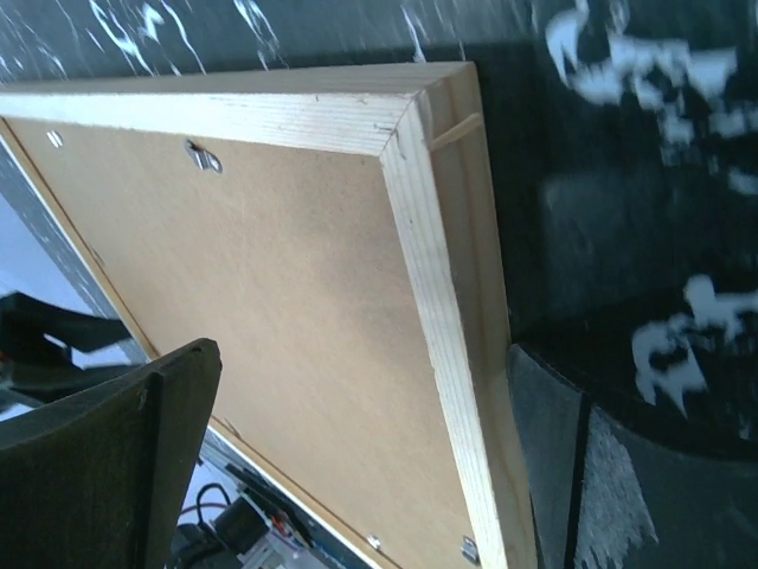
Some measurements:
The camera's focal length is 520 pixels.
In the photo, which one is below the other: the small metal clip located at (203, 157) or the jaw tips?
The jaw tips
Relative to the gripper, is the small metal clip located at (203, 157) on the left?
Yes
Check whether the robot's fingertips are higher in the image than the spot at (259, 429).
Yes
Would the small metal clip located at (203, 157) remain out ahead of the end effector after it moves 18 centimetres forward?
No
